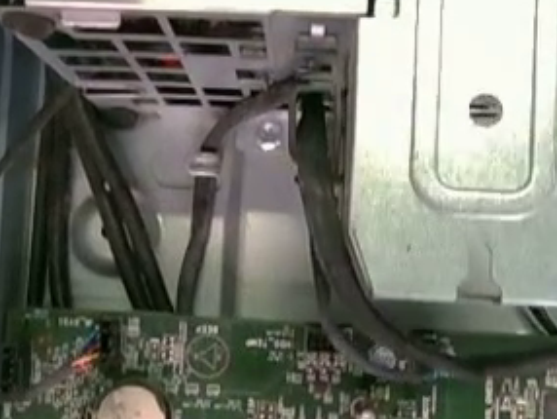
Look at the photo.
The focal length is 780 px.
**Question:** For the surface at (193, 162) and the surface at (489, 121), how much farther from the camera is the first?
(1) 50 millimetres
(2) 178 millimetres
(3) 336 millimetres
(4) 94 millimetres
**Answer:** (4) 94 millimetres

**Question:** Would you say the surface at (213, 203) sits under 400 millimetres away from the camera?
(1) Yes
(2) No
**Answer:** (1) Yes

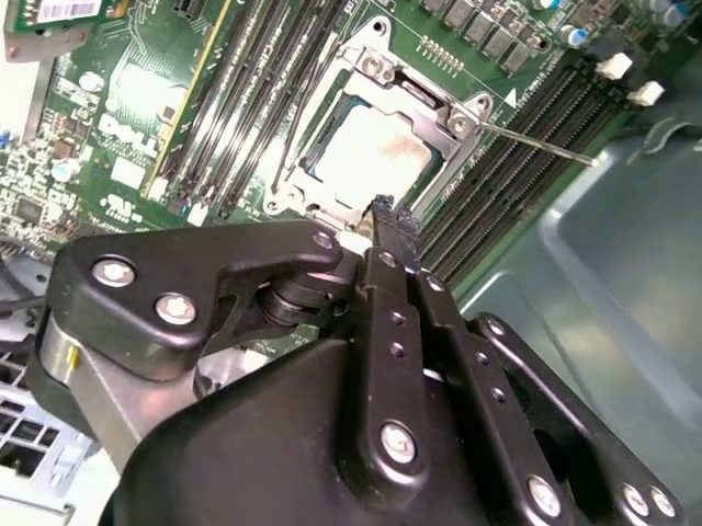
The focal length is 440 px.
**Question:** For the surface at (527, 297) and the surface at (376, 272), how much farther from the camera is the first?
(1) 186 millimetres
(2) 99 millimetres
(3) 53 millimetres
**Answer:** (2) 99 millimetres

**Question:** Would you say the surface at (160, 306) sits under 170 millimetres away from the camera?
(1) Yes
(2) No
**Answer:** (1) Yes

